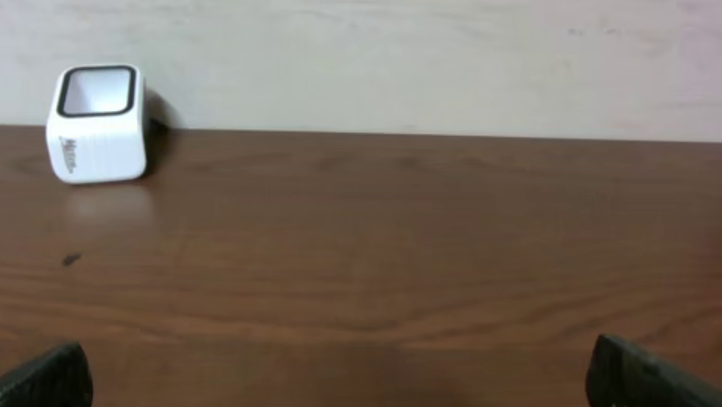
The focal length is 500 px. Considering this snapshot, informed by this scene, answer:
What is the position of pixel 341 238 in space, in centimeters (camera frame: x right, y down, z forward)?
(-1.7, 2.9, 41.7)

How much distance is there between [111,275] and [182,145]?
0.23 meters

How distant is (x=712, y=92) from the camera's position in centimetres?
60.8

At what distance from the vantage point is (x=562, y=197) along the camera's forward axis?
1.629 feet

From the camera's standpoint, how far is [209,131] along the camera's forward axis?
23.37 inches

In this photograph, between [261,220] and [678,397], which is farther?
[261,220]

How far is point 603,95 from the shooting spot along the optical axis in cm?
60.4

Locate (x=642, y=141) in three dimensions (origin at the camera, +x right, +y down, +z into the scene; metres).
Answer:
(0.347, -0.077, 0.631)

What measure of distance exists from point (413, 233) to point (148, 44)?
0.37m

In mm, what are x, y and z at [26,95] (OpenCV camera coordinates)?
(-406, -131, 572)

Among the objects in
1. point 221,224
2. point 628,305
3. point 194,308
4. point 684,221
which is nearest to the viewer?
point 194,308

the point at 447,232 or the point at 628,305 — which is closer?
the point at 628,305

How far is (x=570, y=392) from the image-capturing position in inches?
11.61

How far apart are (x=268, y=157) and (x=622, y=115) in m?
0.43

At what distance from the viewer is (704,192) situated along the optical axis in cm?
52.2

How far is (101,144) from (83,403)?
0.42 m

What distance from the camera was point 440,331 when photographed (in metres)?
0.33

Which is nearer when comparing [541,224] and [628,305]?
[628,305]

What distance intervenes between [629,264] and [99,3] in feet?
1.91

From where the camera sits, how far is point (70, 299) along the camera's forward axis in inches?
13.22

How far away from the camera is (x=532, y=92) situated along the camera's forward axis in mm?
598

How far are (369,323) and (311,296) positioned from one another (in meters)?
0.05

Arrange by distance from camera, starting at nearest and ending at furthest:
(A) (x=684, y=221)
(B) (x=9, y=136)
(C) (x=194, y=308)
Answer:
(C) (x=194, y=308) → (A) (x=684, y=221) → (B) (x=9, y=136)
